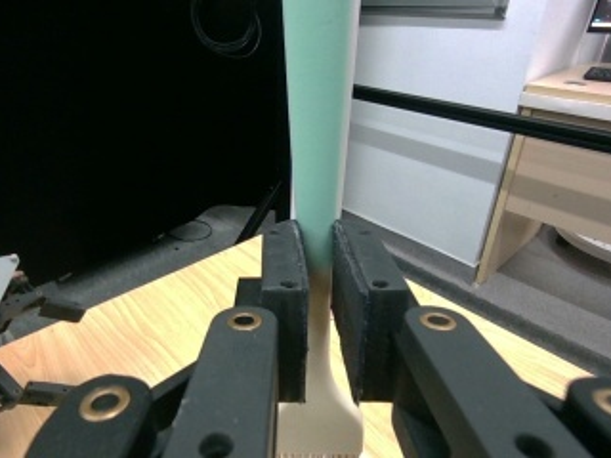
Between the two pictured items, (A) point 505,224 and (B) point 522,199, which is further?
(A) point 505,224

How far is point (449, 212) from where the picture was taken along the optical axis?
161.5 centimetres

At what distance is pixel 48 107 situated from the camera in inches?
46.27

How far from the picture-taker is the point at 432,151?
157.3 cm

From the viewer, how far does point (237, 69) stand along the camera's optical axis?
158.2 cm

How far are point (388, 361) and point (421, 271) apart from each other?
1.706 meters

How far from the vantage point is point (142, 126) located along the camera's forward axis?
1.409 metres

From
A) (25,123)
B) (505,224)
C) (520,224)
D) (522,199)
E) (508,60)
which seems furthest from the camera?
(520,224)

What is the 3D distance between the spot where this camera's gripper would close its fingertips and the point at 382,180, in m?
1.712

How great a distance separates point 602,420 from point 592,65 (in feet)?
6.373

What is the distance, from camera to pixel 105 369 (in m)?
0.465

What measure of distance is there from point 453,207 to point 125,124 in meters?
1.218

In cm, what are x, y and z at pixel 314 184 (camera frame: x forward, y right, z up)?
(9.4, 0.2, 1.0)

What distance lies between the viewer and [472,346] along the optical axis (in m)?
0.064

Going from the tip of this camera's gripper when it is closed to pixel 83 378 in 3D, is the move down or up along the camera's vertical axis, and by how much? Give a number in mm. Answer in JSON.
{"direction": "down", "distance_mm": 163}

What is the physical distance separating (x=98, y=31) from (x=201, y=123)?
47.5 cm

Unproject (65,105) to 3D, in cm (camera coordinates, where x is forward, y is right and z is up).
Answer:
(120.7, -72.6, 37.4)

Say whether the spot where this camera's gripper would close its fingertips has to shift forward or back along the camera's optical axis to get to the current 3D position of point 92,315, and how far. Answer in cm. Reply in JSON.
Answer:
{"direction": "forward", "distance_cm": 42.8}

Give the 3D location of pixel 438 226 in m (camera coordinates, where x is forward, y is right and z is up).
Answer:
(1.671, 0.520, 0.012)

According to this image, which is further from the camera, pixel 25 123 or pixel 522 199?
pixel 522 199

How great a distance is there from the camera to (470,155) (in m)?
1.482

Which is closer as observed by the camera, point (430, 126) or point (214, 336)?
point (214, 336)

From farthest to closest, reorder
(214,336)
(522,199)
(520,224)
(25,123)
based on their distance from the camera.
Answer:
(520,224)
(522,199)
(25,123)
(214,336)

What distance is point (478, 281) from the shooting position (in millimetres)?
1643

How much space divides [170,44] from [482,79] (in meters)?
1.028

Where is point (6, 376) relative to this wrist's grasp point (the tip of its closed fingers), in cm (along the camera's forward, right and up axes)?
(21.2, -24.8, -11.6)

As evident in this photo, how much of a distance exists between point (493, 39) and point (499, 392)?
4.888 ft
